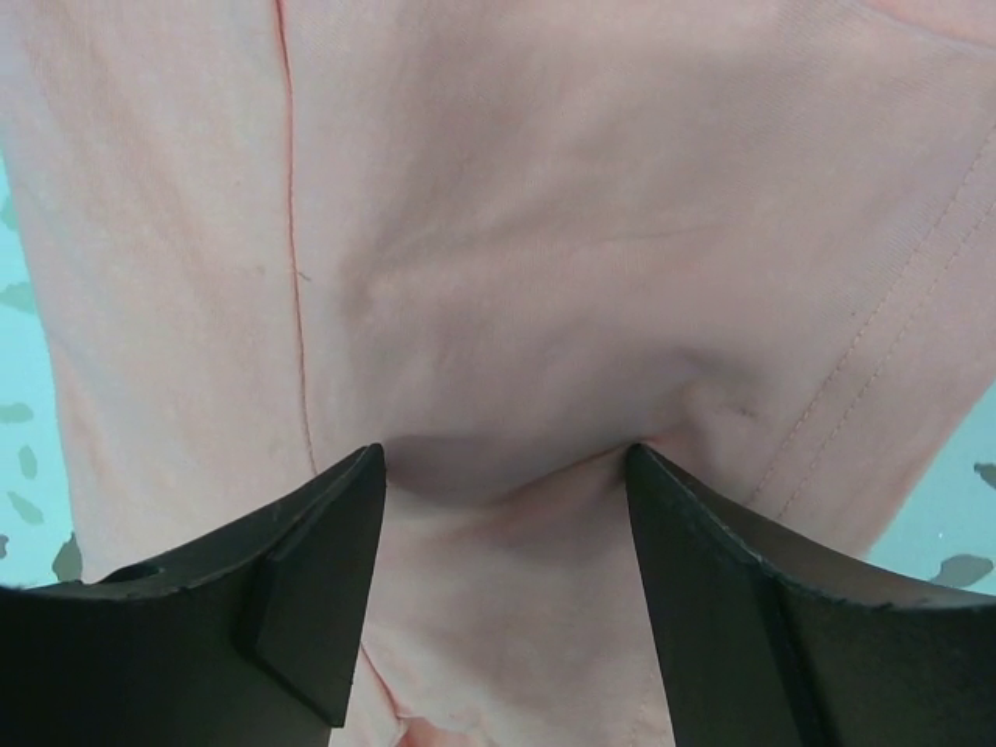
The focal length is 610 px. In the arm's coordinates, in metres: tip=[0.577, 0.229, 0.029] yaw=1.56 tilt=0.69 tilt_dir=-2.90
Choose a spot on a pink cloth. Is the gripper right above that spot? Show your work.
Pink cloth: pixel (506, 241)
Where the gripper would land: (504, 456)
Offset right in the picture ≈ 0.000 m
Offset up in the picture ≈ 0.051 m
Picture right, in the arm's axes = (cos(yaw), sin(yaw)) = (cos(1.56), sin(1.56)) = (0.011, 1.000)
Picture up, in the arm's axes = (-sin(yaw), cos(yaw)) = (-1.000, 0.011)
Move = offset right × picture right + offset up × picture up = 0.000 × (0.011, 1.000) + 0.051 × (-1.000, 0.011) = (-0.051, 0.001) m
Target = tip + move = (0.577, 0.229) + (-0.051, 0.001) = (0.526, 0.230) m
Length of the move = √((-0.051)² + 0.001²) = 0.051 m
Lined up (within 0.02 m)? 0.051 ≥ 0.02, so no
